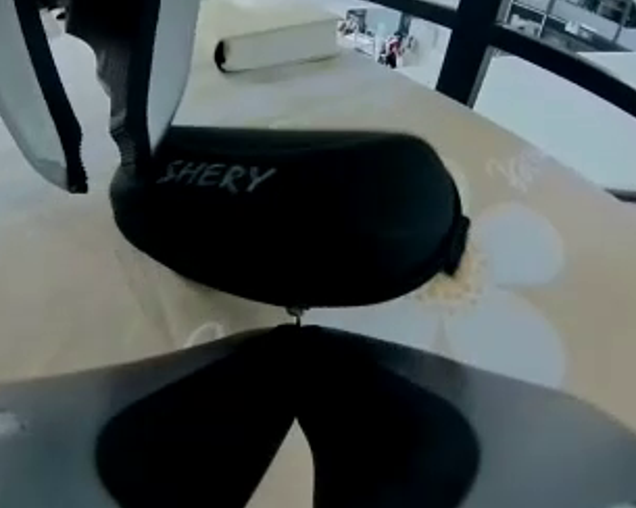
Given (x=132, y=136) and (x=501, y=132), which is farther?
(x=501, y=132)

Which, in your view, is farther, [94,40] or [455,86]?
[455,86]

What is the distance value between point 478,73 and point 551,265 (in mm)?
338

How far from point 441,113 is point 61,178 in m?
0.289

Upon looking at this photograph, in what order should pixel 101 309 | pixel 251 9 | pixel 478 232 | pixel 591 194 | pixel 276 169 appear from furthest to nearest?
pixel 251 9 → pixel 591 194 → pixel 478 232 → pixel 101 309 → pixel 276 169

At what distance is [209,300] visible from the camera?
0.149 metres

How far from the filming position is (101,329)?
0.438 ft

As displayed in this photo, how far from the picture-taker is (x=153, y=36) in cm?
8.8

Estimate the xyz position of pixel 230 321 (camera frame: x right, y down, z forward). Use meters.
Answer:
(-0.039, 0.032, 0.144)

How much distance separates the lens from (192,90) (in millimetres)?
263

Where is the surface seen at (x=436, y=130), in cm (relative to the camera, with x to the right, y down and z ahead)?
(10.3, -10.2, 24.6)

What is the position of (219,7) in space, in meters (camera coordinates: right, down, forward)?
(-0.128, -0.313, 0.314)

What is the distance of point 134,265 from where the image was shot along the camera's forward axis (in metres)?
0.155

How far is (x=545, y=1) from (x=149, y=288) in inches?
248.03

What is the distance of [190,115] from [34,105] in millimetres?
189

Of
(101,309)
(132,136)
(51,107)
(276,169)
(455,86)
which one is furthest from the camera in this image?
(455,86)

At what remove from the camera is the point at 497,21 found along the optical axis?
1.002ft

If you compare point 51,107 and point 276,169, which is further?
point 276,169

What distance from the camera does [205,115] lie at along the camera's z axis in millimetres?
238

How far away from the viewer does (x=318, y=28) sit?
0.958ft

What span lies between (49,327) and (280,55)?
31.8cm

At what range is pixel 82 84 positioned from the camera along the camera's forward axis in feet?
0.877

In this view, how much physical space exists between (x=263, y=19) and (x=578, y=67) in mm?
378
